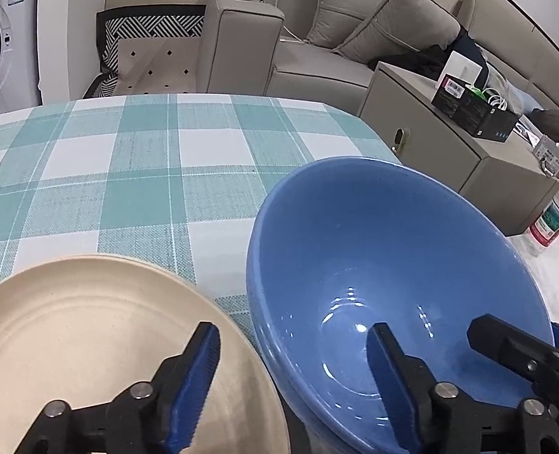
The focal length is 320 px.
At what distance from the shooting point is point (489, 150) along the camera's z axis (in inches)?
18.40

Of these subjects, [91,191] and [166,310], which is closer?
[166,310]

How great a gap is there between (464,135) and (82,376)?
0.640 m

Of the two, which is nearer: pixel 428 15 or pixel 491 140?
pixel 491 140

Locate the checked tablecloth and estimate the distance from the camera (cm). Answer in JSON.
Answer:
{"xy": [114, 184], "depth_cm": 26.3}

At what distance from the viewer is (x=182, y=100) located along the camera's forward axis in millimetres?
401

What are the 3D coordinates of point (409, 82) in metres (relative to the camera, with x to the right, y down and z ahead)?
(0.298, -0.346, 0.638)

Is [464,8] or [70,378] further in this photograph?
[464,8]

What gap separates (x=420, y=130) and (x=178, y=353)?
644 millimetres

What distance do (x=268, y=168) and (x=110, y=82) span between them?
1525 mm

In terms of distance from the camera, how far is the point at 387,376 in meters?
0.087

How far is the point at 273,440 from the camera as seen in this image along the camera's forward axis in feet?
0.403

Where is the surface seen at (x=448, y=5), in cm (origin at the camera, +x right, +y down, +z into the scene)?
(102.6, -142.7, 140.1)

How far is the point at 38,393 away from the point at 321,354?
17.2cm

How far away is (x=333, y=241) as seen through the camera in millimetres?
184

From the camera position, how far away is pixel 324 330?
179 mm

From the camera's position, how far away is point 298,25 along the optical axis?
1.289 metres

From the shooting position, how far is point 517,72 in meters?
1.647

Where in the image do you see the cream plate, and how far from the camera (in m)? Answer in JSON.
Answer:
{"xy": [73, 349], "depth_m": 0.144}
